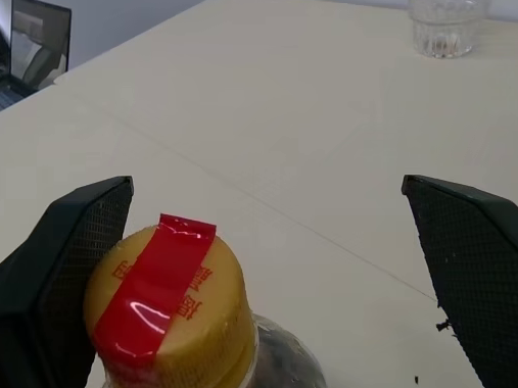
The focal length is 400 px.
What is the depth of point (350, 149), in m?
0.354
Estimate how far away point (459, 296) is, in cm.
7.9
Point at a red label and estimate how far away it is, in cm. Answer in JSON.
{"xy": [132, 328], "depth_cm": 6.2}
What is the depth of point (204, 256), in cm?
7.4
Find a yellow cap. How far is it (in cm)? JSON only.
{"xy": [206, 351], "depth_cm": 6.3}
